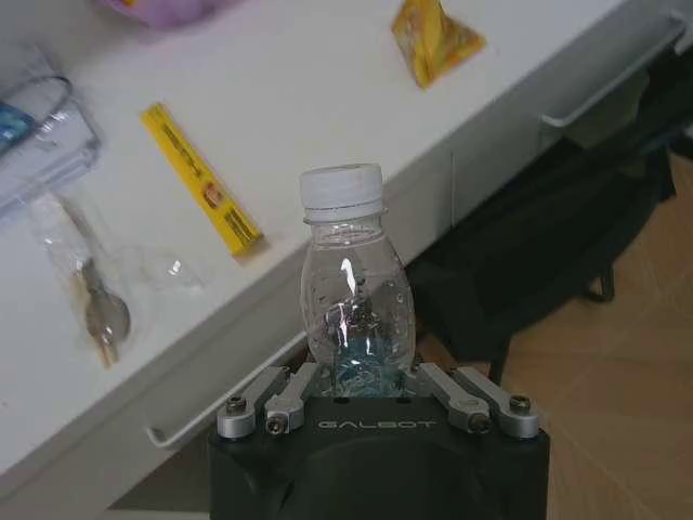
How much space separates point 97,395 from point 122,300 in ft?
0.240

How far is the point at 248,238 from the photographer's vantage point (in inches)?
13.37

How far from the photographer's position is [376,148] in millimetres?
384

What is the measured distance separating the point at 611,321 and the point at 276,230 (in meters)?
1.034

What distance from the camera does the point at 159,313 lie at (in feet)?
1.073

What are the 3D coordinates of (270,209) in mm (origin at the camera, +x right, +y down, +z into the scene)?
(-61, -46, 364)

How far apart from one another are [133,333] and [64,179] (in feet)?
0.678

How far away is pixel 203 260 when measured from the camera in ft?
1.135

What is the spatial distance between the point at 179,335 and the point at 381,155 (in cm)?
22.9

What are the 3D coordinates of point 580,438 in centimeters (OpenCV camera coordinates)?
(53.7, 39.2, 94.0)

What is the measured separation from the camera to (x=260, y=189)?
1.238 feet

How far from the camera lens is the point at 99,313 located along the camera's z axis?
0.328 m

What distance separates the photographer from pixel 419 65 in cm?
40.8

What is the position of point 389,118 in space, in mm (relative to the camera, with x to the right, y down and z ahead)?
(45, -136, 398)

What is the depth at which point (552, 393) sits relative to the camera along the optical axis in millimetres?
1001

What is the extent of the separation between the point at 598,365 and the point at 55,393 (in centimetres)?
109.9

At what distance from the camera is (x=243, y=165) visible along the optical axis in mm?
394

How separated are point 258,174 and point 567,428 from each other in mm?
940
